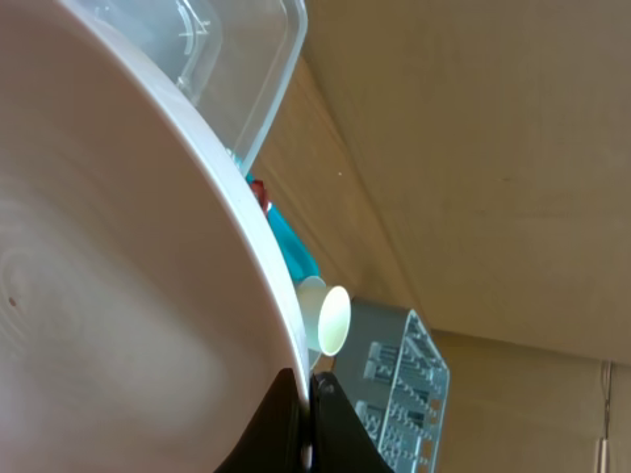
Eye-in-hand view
* **the spot at pixel column 253, row 68 camera range (cm):** 33.9
* **the spot at pixel column 540, row 427 camera range (cm):** 110.6
* **the spot at pixel column 487, row 444 camera range (cm):** 113.3
* **the spot at pixel column 405, row 44 camera range (cm):** 48.5
* **the spot at pixel column 504, row 384 camera range (cm):** 118.2
* **the spot at pixel column 196, row 435 camera range (cm):** 12.2
* **range to the spot at pixel column 292, row 413 (cm):** 7.1
